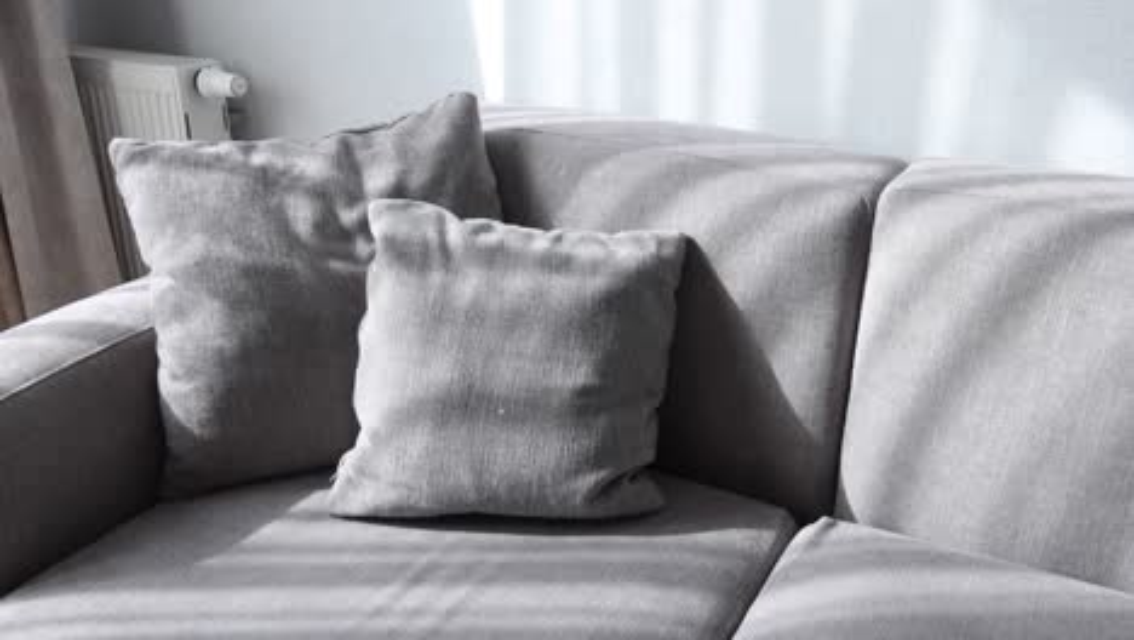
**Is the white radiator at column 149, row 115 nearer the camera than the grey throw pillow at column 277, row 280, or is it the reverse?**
grey throw pillow

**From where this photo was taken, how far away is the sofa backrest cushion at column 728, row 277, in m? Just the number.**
2.36

